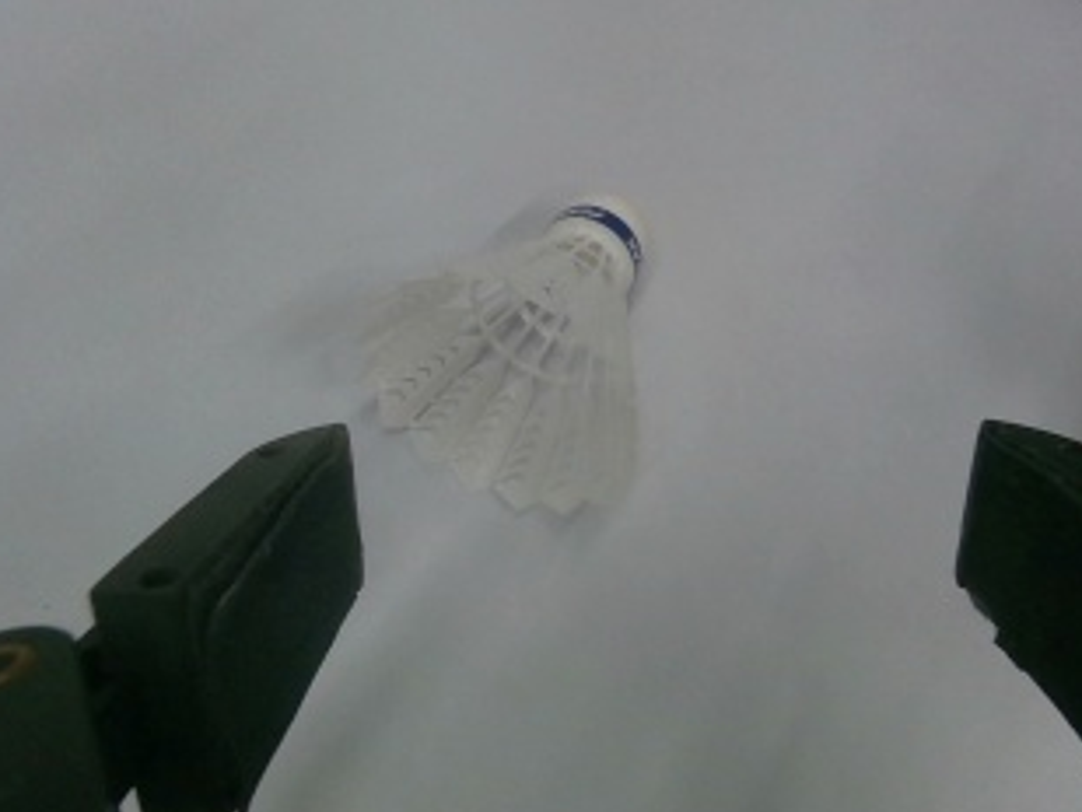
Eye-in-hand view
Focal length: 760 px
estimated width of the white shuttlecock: 7.0 centimetres
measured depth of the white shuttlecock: 19.9 centimetres
